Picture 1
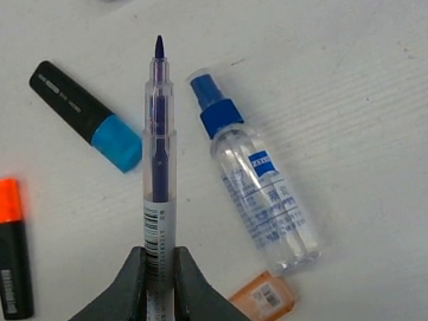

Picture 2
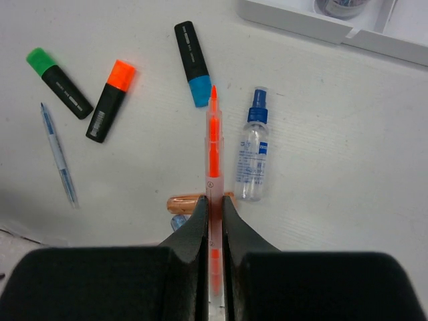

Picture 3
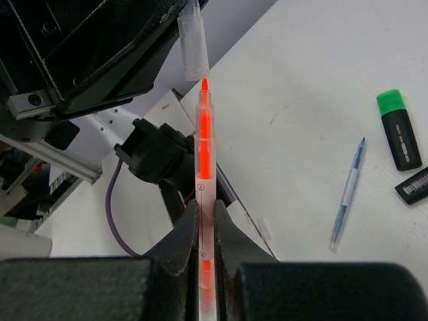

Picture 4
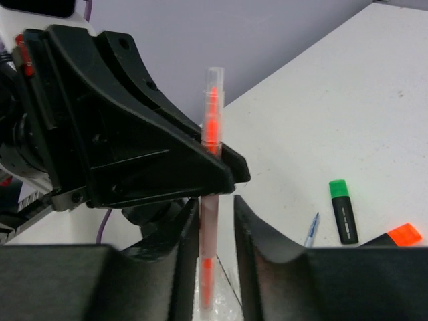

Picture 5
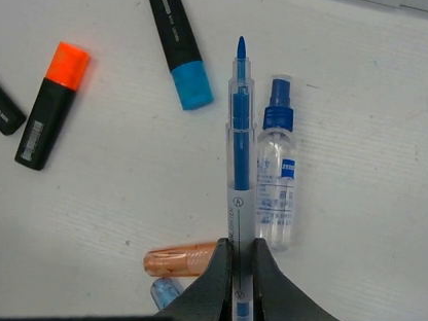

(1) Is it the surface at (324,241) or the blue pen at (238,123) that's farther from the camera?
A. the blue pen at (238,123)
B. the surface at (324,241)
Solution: B
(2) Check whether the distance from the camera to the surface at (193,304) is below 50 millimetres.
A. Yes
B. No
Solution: B
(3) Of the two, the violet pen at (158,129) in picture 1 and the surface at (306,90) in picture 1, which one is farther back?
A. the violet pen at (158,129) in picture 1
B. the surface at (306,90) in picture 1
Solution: B
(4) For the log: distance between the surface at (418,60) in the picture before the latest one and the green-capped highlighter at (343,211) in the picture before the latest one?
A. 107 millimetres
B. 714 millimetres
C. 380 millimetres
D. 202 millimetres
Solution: C
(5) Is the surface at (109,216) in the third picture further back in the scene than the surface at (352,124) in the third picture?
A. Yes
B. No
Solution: A
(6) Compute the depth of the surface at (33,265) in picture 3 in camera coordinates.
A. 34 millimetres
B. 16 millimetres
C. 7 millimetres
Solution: A
